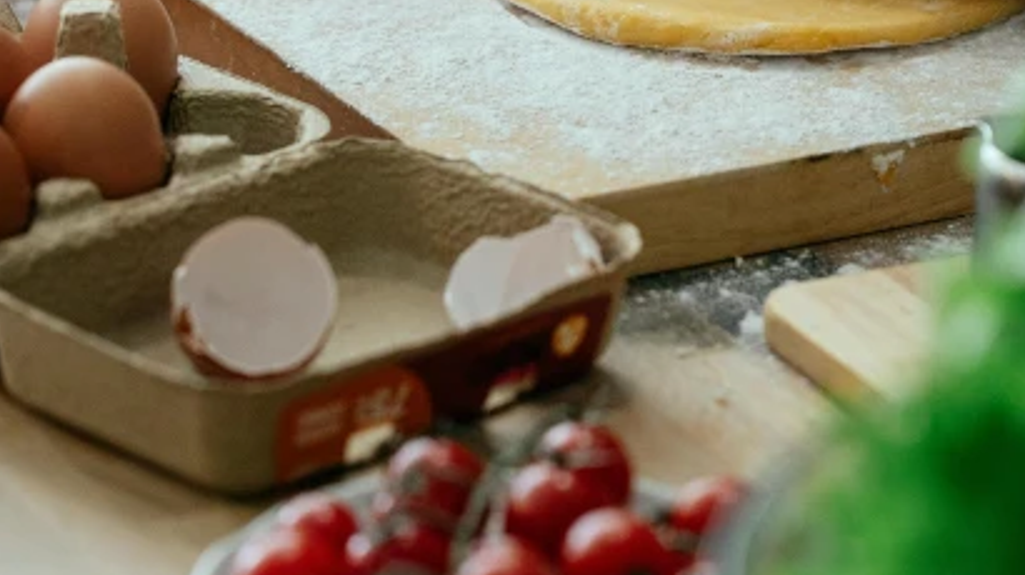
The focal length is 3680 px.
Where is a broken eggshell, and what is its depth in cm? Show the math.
Pixel: (253, 301)
Endpoints: (181, 346), (326, 256)
Size in the image = √((326 − 181)² + (346 − 256)²) = 171 px
Physical size ≈ 4.3 cm
Depth = focal length × physical size / size in the image = 3680 × 4.3 / 171 = 92.5 cm
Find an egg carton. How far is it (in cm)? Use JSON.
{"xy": [371, 346], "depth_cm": 97.9}
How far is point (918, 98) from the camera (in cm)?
112.1
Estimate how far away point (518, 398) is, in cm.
97.0
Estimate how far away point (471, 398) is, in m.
0.95
